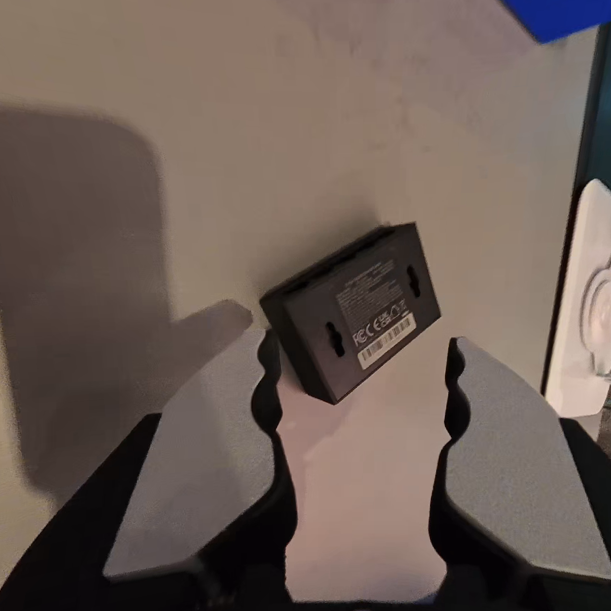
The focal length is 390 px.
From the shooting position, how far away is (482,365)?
10.0cm

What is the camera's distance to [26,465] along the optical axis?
0.135 metres

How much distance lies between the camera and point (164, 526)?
6.4 centimetres

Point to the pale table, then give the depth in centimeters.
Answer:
(253,55), 17.5 centimeters

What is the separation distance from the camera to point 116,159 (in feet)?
0.495

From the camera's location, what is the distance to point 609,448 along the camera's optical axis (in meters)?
2.396

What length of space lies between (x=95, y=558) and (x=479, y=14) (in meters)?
0.311

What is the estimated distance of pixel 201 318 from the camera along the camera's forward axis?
0.164m

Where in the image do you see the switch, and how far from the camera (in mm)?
(353, 310), 174 mm

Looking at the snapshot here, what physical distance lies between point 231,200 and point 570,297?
0.321 meters

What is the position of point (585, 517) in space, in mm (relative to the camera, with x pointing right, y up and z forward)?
(49, -37, 56)

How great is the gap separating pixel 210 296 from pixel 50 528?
10.8 cm

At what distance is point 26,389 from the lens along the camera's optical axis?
136mm

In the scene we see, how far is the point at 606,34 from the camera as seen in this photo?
34.1 centimetres

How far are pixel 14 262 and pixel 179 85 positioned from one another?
0.268ft

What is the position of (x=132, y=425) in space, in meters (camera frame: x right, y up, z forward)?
(-0.063, -0.047, 0.151)

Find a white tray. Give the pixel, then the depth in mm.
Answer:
(588, 295), 346 mm
